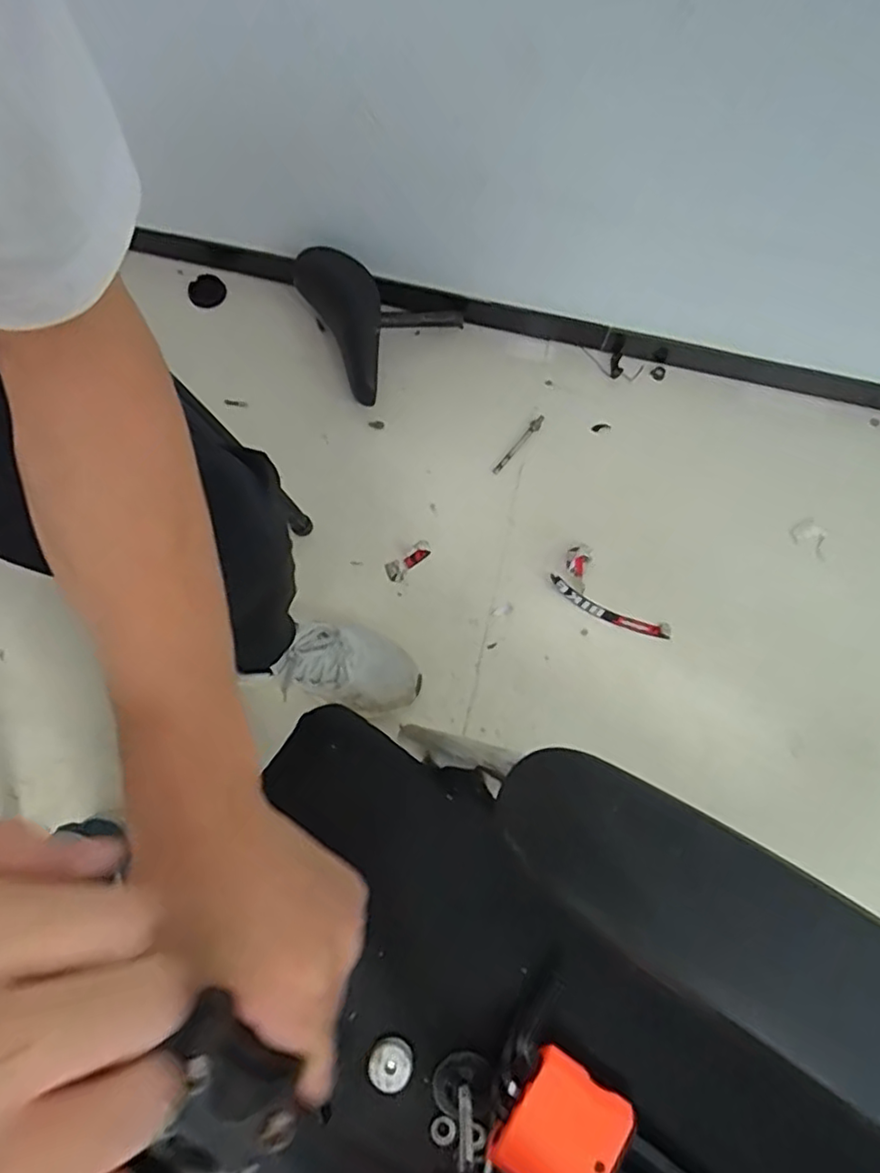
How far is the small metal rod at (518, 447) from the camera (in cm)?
94.5
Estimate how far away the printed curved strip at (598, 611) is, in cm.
87.6
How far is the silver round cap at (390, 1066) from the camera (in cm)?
31.8
